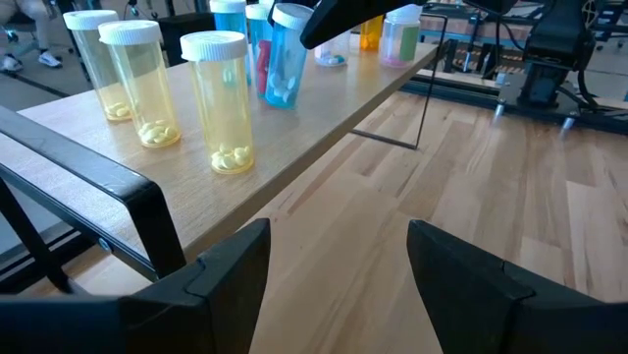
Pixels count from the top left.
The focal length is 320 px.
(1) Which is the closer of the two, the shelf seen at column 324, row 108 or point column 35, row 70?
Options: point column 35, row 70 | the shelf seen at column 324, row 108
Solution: the shelf seen at column 324, row 108
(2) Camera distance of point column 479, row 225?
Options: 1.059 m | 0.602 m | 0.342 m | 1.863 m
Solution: 0.342 m
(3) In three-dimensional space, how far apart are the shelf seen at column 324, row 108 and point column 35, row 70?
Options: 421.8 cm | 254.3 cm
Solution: 421.8 cm
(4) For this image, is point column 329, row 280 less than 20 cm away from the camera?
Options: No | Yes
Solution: No
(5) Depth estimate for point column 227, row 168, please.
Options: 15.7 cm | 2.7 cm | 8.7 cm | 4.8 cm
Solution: 15.7 cm
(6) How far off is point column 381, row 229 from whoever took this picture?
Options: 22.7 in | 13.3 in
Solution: 13.3 in
